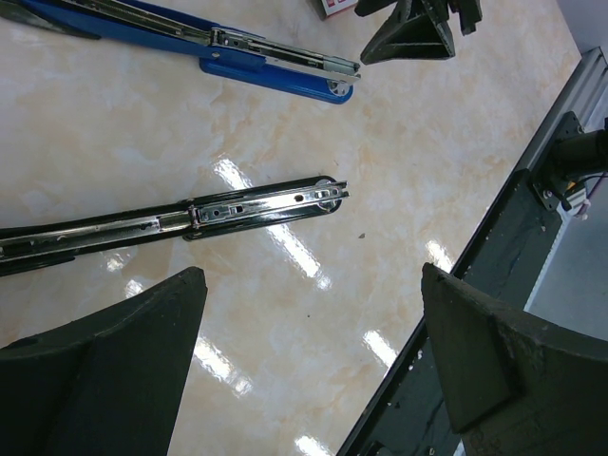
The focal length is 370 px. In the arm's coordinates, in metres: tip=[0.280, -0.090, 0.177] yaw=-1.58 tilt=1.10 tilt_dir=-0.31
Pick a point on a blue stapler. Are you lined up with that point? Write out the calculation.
Blue stapler: pixel (229, 52)
Where the gripper would land, going straight down: (210, 279)
Offset right in the image ≈ 0.000 m
Offset up in the image ≈ 0.177 m
Image right, in the arm's axes = (cos(yaw), sin(yaw)) = (cos(-1.58), sin(-1.58)) = (-0.009, -1.000)
Image up, in the arm's axes = (-sin(yaw), cos(yaw)) = (1.000, -0.009)
Move = offset right × image right + offset up × image up = 0.000 × (-0.009, -1.000) + 0.177 × (1.000, -0.009) = (0.177, -0.002) m
Target = tip + move = (0.280, -0.090) + (0.177, -0.002) = (0.457, -0.092) m
Distance to move = √(0.177² + (-0.002)²) = 0.177 m
Lined up (within 0.02 m)? 0.177 ≥ 0.02, so no
